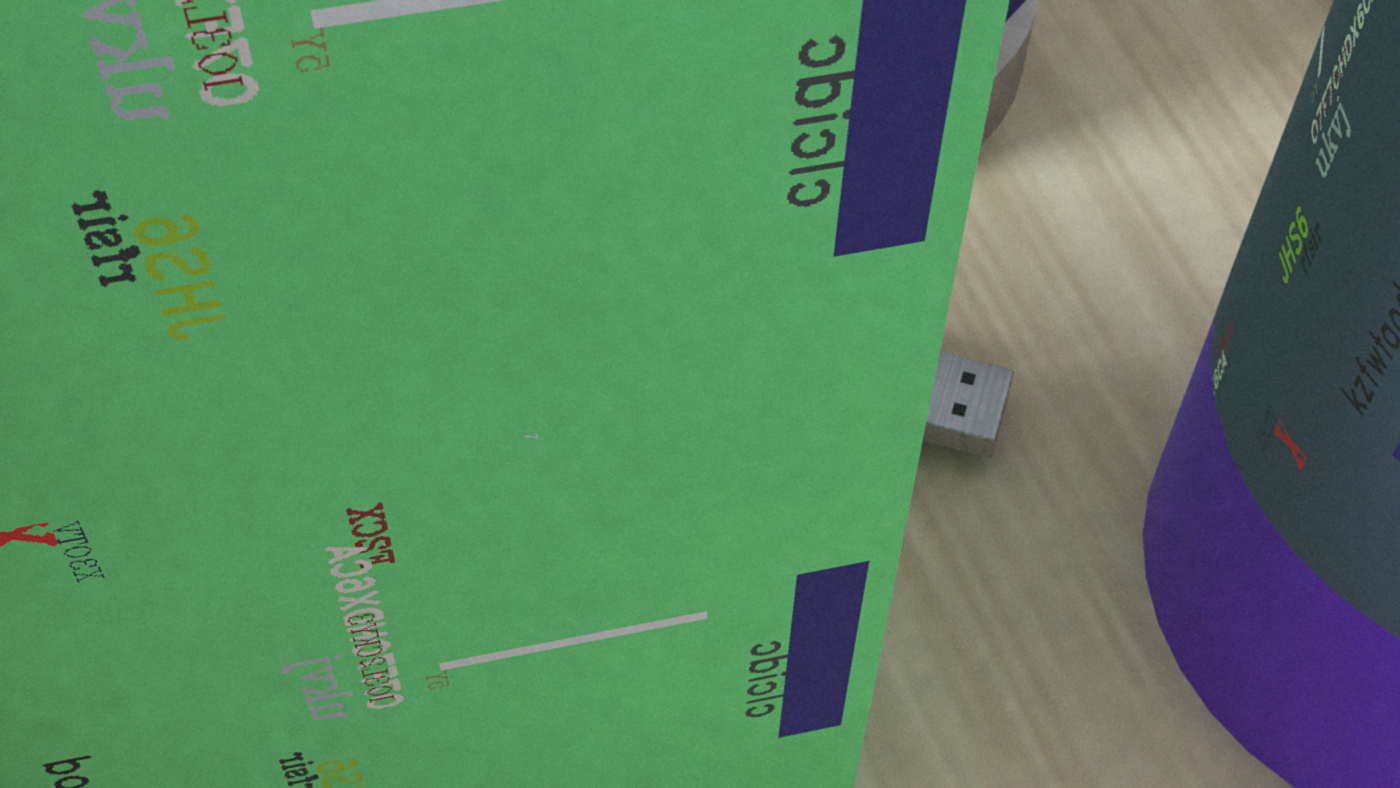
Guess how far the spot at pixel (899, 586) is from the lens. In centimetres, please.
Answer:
26.0
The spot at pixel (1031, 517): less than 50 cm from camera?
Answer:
yes
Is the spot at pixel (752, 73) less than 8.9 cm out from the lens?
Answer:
no
